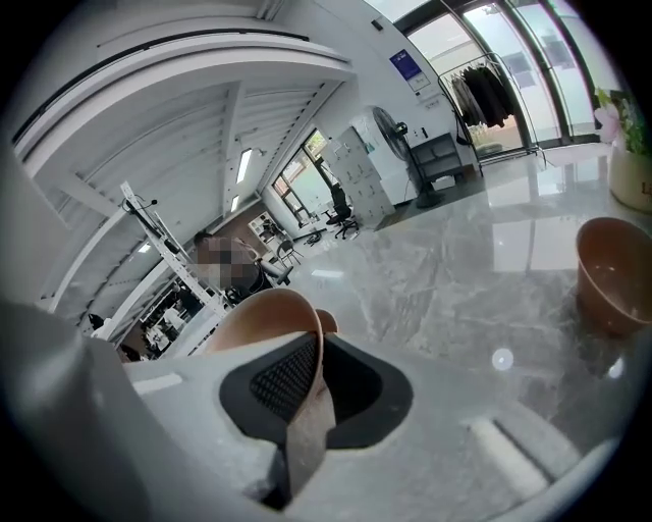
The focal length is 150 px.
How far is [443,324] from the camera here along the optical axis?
0.443 ft

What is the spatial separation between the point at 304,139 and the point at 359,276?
457.5cm

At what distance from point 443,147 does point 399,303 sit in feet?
9.537

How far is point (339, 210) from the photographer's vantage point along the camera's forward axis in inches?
146.97

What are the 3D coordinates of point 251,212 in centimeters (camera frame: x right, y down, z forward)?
(-270.3, -174.4, 547.5)

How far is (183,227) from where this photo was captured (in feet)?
11.955

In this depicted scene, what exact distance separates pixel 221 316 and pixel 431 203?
2507 millimetres

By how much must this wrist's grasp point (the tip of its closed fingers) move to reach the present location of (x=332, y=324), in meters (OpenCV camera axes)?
(0.020, 0.026, 0.069)

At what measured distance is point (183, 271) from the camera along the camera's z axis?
69.0cm

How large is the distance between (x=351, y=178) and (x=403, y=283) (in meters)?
3.117

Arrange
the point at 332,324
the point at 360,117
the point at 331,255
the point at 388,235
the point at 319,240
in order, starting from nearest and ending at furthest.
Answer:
the point at 332,324 → the point at 388,235 → the point at 331,255 → the point at 360,117 → the point at 319,240

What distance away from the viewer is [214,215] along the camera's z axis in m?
4.742

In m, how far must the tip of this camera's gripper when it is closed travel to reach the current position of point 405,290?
0.164

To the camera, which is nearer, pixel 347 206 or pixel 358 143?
pixel 358 143

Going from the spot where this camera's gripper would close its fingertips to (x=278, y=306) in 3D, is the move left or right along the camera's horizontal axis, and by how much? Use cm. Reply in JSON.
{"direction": "left", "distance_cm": 3.2}

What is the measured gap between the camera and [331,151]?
267.4 centimetres

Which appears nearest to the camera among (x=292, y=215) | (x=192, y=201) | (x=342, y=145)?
(x=342, y=145)

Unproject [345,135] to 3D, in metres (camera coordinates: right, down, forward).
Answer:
(0.421, -2.176, 2.293)

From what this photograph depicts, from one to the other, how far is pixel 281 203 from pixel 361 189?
374.5cm

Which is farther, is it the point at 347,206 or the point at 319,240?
the point at 319,240

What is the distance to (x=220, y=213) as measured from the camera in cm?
494.3

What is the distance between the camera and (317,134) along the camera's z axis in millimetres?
3289

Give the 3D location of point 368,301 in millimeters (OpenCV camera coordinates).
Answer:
(74, 69, 236)

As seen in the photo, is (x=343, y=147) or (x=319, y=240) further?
(x=319, y=240)

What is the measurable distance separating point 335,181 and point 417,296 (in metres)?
4.467

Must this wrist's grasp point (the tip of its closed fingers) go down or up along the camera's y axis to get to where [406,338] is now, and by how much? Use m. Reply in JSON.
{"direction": "down", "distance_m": 0.039}

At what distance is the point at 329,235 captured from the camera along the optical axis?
4.582 metres
